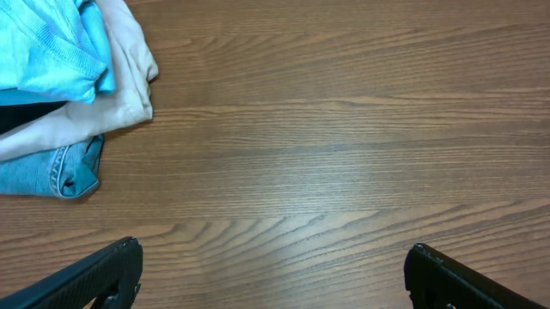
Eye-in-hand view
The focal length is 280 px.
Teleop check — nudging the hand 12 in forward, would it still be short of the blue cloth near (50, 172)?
No.
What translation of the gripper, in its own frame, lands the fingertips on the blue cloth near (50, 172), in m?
0.259 m left, 0.086 m down and 0.205 m forward.
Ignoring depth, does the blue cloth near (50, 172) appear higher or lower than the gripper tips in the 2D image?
Higher.
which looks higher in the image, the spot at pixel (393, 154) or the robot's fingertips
The spot at pixel (393, 154).
